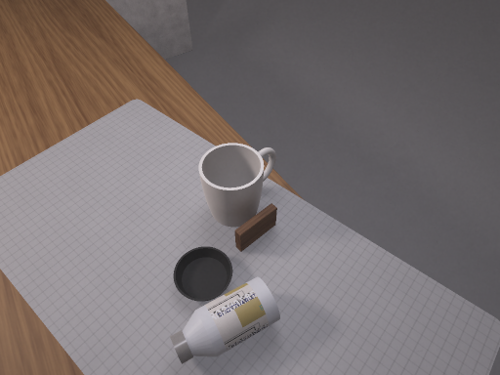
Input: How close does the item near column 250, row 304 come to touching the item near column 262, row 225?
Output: 5.4cm.
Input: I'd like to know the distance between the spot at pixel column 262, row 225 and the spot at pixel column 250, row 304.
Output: 12.0cm.
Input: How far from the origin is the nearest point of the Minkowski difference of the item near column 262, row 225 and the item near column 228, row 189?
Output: 1.2cm.
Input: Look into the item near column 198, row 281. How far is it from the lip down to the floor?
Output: 1.4cm.
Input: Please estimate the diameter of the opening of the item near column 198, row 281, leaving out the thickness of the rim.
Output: 6.7cm.
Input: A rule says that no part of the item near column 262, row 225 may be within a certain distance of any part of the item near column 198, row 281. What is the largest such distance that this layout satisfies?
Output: 2.3cm.
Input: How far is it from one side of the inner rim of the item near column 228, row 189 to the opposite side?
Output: 7.4cm.
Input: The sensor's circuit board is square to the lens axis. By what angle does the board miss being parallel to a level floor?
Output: 40 degrees.
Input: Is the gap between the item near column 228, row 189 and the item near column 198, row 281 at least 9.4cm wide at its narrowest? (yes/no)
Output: No.
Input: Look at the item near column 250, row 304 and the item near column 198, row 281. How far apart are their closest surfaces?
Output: 0.9cm.
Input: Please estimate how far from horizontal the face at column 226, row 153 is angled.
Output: 89 degrees.
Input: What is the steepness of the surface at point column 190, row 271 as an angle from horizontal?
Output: 1 degree.
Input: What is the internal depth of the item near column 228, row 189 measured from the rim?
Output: 8.6cm.
